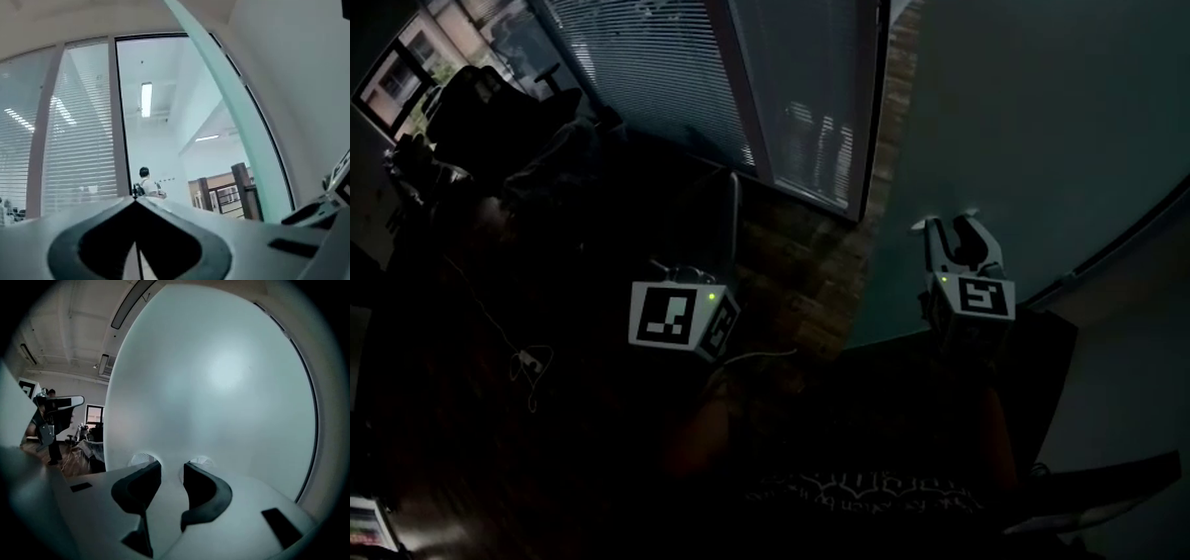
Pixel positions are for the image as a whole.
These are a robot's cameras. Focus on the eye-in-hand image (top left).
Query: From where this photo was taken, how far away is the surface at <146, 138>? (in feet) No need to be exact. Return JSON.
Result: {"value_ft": 14}
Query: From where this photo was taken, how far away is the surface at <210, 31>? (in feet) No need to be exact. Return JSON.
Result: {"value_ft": 4}
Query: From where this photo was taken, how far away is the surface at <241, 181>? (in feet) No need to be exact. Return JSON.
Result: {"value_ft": 7}
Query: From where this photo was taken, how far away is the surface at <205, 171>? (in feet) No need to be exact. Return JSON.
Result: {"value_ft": 14}
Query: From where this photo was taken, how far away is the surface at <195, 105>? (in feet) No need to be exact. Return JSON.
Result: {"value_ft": 10}
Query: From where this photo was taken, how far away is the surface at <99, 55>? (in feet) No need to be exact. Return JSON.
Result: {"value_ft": 3}
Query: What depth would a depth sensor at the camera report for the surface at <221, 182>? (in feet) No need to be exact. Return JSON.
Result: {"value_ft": 14}
